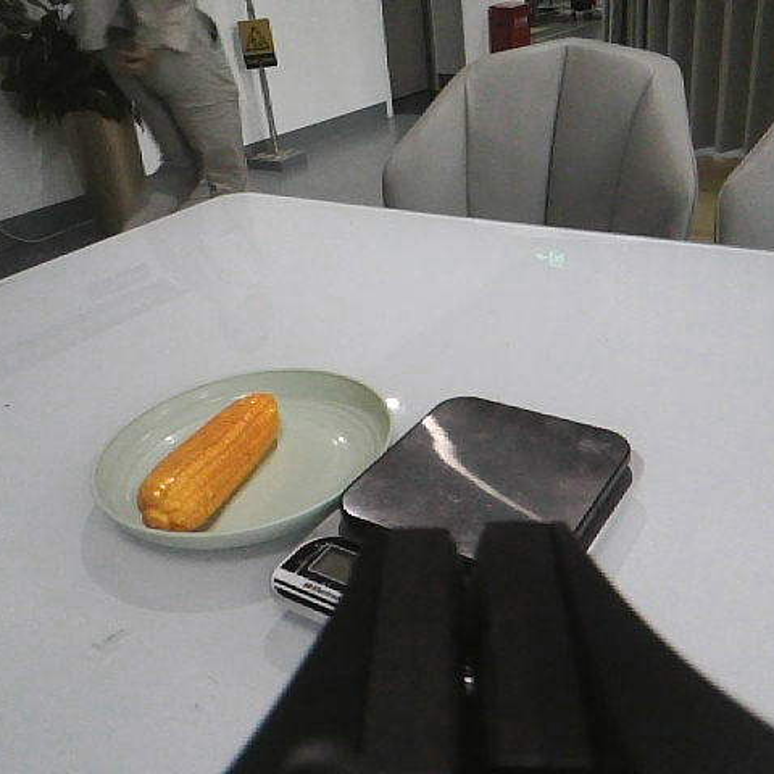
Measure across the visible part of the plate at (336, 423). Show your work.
Physical size ≈ 19.2 cm
Edge pixels: (95, 497), (389, 423)
Size in pixels = sqrt((389 - 95)^2 + (497 - 423)^2) = 303 px
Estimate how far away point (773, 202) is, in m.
1.049
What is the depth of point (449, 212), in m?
1.290
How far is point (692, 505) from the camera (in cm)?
48.8
